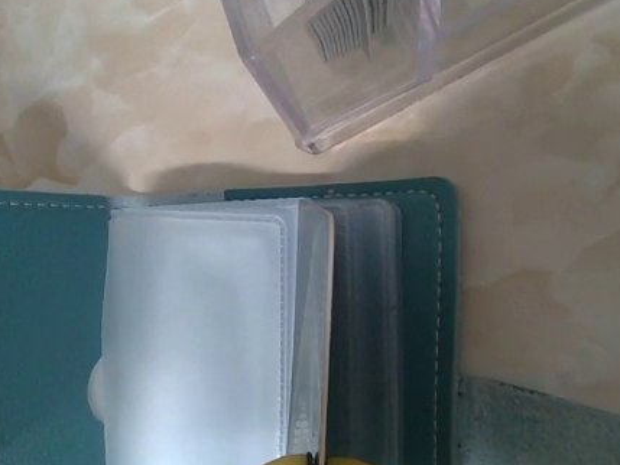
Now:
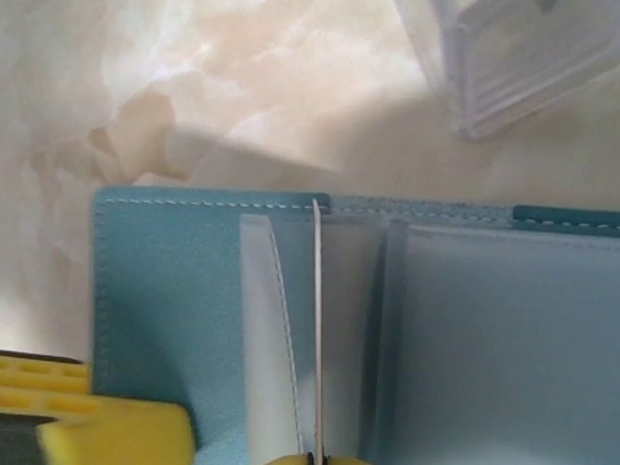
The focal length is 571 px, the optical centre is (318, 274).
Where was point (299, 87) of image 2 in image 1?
[176, 103]
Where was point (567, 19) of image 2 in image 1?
[388, 56]
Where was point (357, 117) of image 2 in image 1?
[224, 132]
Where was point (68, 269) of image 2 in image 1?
out of view
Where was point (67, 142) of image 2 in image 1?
out of view
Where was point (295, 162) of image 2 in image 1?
[171, 171]
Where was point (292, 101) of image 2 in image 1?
[170, 116]
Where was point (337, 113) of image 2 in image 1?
[207, 128]
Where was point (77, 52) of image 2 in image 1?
out of view
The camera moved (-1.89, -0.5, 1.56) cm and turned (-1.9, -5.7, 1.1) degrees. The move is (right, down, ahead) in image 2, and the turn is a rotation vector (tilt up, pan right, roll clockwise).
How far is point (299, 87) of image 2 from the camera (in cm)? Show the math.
In image 1: (176, 103)
Lens distortion: small
With the camera's turn undone = (176, 103) rotated by (1.9, 5.7, -1.1) degrees = (231, 88)
Disparity in x = 231 - 299 = -68 px
Pixels from centre = 231 - 318 = -87 px
Depth = (focal length * move right - pixels from centre * move ahead) / disparity = (571 * (-1.89) - (-87) * 1.56) / (-68) = (-1079.19 - (-135.72)) / (-68) = -943.47 / (-68) = 13.9 cm
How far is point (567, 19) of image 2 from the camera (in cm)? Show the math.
In image 1: (388, 56)
Lens distortion: small
With the camera's turn undone = (388, 56) rotated by (1.9, 5.7, -1.1) degrees = (443, 28)
Disparity in x = 443 - 567 = -124 px
Pixels from centre = 443 - 318 = 125 px
Depth = (focal length * move right - pixels from centre * move ahead) / disparity = (571 * (-1.89) - 125 * 1.56) / (-124) = (-1079.19 - 195) / (-124) = -1274.19 / (-124) = 10.3 cm
